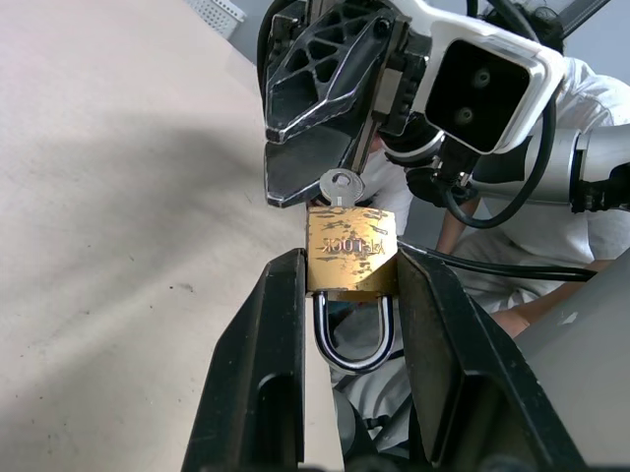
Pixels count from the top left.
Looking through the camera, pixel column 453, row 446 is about 2.6 inches away.
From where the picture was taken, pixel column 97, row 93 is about 10.2 inches away.
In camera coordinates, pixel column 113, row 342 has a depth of 6.2 inches.
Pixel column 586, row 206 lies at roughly 11.1 inches from the camera.
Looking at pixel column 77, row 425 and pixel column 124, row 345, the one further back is pixel column 124, row 345.
